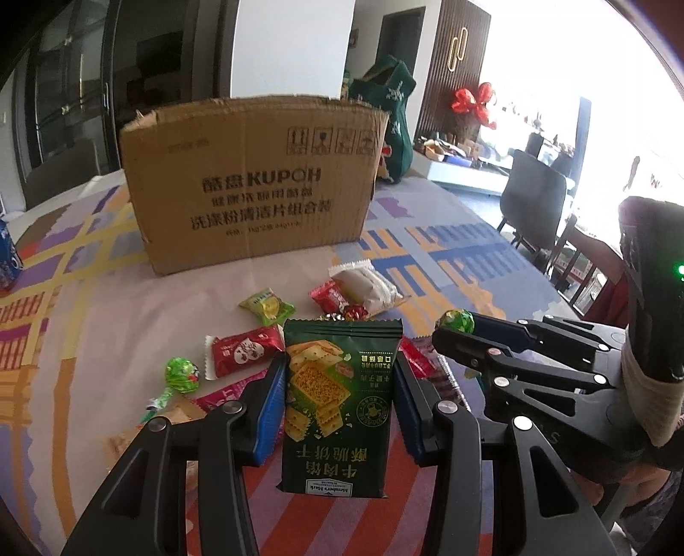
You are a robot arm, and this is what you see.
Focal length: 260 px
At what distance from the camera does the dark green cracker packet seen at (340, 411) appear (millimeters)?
97 mm.
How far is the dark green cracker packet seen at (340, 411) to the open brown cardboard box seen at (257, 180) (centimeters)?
19 cm.
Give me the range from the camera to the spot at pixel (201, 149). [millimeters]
158 mm.
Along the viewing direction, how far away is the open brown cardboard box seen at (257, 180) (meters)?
0.20 m.
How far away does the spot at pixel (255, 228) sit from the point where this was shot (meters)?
0.23 m.
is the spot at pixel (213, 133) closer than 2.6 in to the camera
No.
